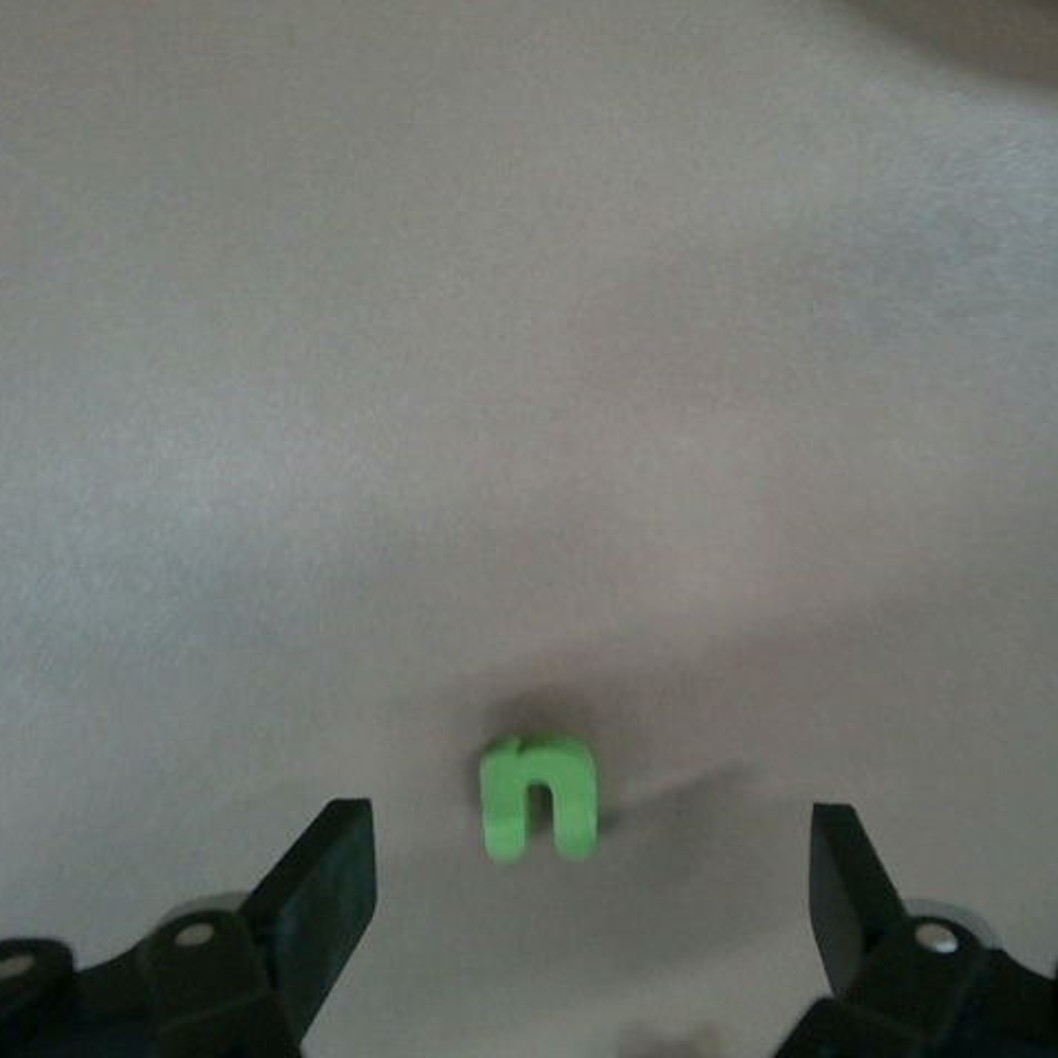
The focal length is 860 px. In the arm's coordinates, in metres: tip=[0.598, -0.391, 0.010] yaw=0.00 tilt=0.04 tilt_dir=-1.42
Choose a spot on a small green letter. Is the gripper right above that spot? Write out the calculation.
Small green letter: at (556, 761)
Going straight down, the gripper lands at: (593, 837)
Error right in the image ≈ -0.006 m
Error up in the image ≈ 0.017 m
Image right, in the arm's axes = (cos(yaw), sin(yaw)) = (cos(0.00), sin(0.00)) = (1.000, 0.000)
Image up, in the arm's axes = (-sin(yaw), cos(yaw)) = (0.000, 1.000)
Move = error right · image right + error up · image up = -0.006 · (1.000, 0.000) + 0.017 · (0.000, 1.000) = (-0.006, 0.017) m
Target = tip + move = (0.598, -0.391) + (-0.006, 0.017) = (0.592, -0.374) m
Length of the move = √((-0.006)² + 0.017²) = 0.018 m
Lined up (within 0.02 m)? 0.018 < 0.02, so yes
